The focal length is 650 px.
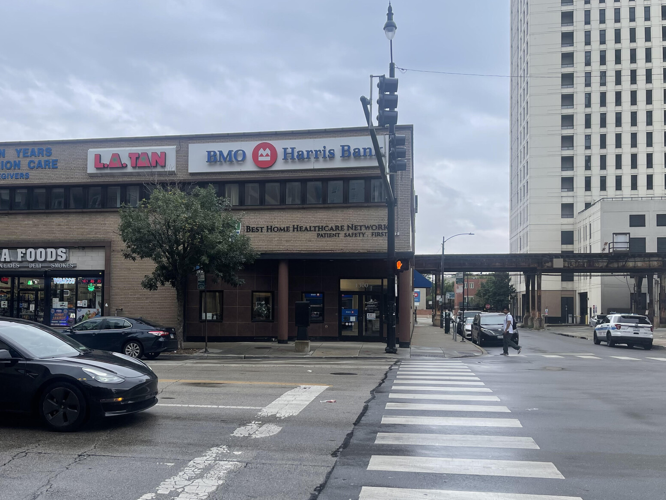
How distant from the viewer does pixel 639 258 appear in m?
61.3

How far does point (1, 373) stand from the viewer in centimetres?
805

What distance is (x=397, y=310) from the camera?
27.9 metres

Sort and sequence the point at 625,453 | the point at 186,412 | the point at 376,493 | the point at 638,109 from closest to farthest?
the point at 376,493 < the point at 625,453 < the point at 186,412 < the point at 638,109

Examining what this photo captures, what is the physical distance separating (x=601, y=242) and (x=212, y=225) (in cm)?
5855

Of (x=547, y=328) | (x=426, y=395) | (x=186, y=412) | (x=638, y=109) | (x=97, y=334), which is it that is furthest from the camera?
(x=638, y=109)

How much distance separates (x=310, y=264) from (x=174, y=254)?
695cm

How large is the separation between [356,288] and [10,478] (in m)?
22.3

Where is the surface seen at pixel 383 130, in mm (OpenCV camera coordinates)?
(2052, -4918, 27457)

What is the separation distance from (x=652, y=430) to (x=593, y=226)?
70.7 metres

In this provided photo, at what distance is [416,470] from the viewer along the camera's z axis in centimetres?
654

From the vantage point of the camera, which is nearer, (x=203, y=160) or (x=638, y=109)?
(x=203, y=160)

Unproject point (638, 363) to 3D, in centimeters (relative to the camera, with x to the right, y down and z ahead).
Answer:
(935, 348, 2058)

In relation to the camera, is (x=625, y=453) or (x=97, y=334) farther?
(x=97, y=334)

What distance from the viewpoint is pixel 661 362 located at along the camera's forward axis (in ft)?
68.3

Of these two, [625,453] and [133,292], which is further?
[133,292]

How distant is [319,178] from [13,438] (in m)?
20.9

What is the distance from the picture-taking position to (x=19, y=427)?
8.26m

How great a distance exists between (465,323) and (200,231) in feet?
75.4

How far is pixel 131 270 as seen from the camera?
2789 centimetres

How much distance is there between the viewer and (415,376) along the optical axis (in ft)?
50.1

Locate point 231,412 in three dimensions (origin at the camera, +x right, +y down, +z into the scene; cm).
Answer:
(-153, 244, 969)

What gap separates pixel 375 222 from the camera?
1064 inches
